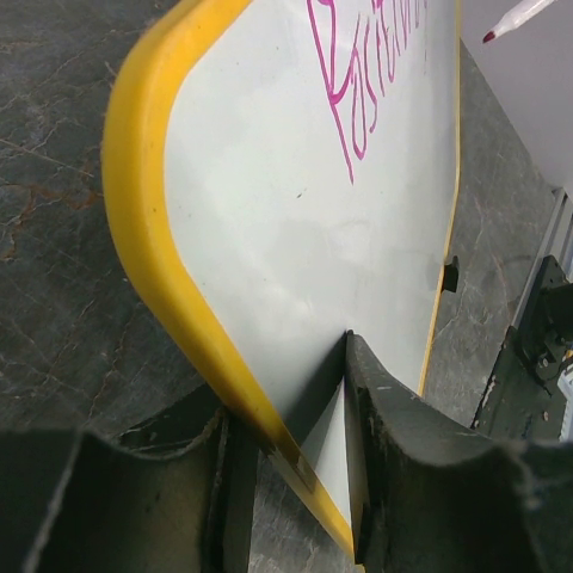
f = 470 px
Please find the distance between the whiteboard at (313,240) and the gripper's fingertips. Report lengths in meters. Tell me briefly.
About 0.047 m straight-line.

